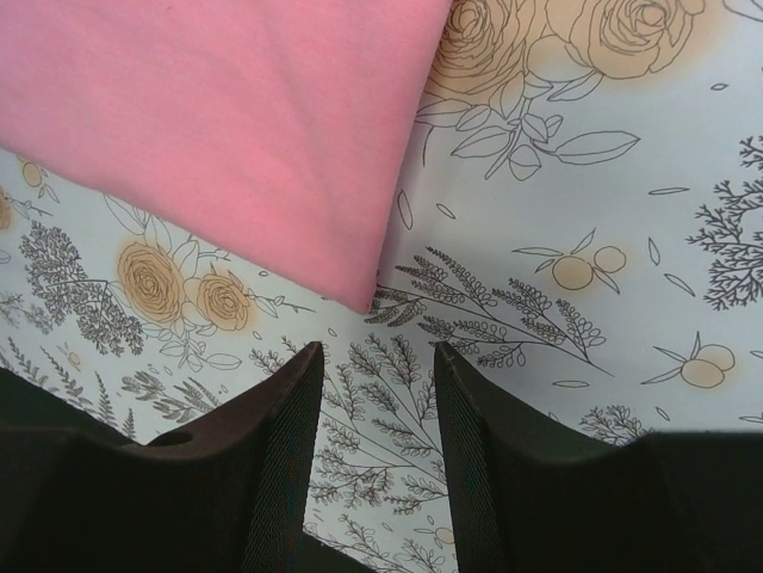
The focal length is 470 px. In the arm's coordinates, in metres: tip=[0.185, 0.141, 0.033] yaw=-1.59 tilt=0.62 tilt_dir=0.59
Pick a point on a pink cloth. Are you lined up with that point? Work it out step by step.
Pink cloth: pixel (250, 122)
Going straight down, the gripper lands at: (403, 323)
Gap right in the picture ≈ -0.050 m
Gap up in the picture ≈ 0.068 m
Picture right, in the arm's axes = (cos(yaw), sin(yaw)) = (cos(-1.59), sin(-1.59)) = (-0.019, -1.000)
Picture up, in the arm's axes = (-sin(yaw), cos(yaw)) = (1.000, -0.019)
Move = gap right × picture right + gap up × picture up = -0.050 × (-0.019, -1.000) + 0.068 × (1.000, -0.019) = (0.069, 0.049) m
Target = tip + move = (0.185, 0.141) + (0.069, 0.049) = (0.254, 0.190) m
Distance to move = √(0.069² + 0.049²) = 0.085 m
Lined up (within 0.02 m)? 0.085 ≥ 0.02, so no
